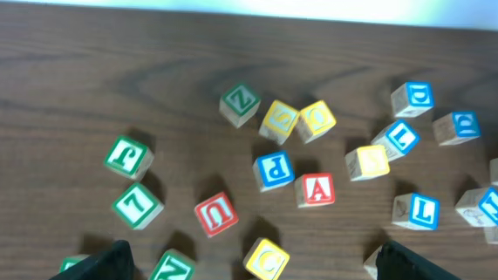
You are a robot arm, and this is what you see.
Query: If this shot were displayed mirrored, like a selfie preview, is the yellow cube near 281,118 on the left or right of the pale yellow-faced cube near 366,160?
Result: Right.
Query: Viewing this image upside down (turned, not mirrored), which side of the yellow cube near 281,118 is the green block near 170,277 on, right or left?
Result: Right.
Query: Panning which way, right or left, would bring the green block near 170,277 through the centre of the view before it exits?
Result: Left.
